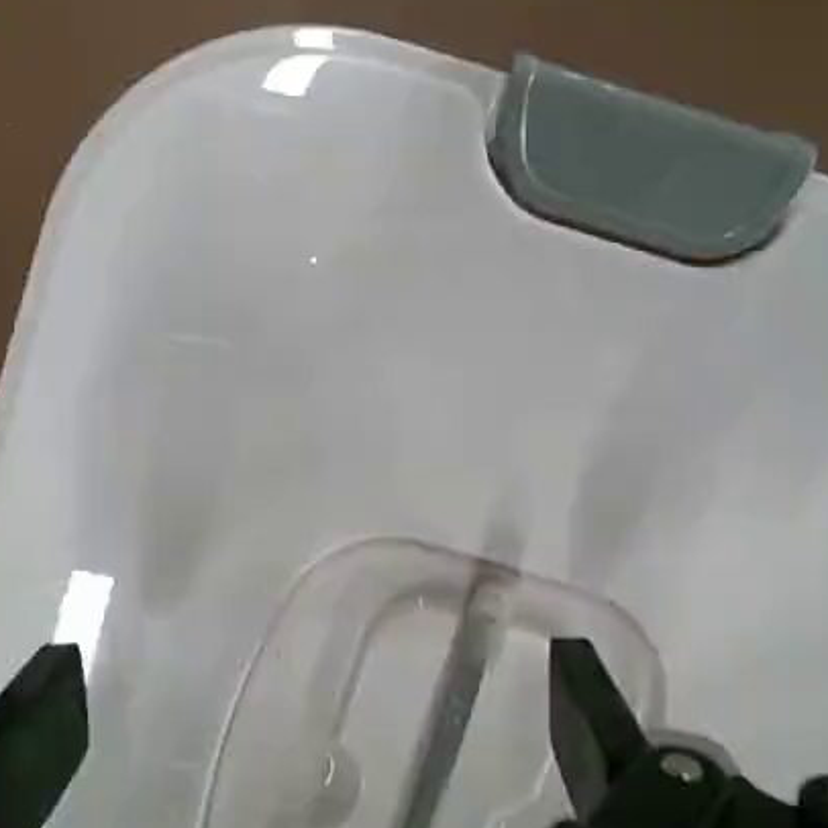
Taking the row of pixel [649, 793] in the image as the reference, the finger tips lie above it.
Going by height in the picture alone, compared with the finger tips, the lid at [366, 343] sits higher.
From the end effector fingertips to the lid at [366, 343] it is 62mm.
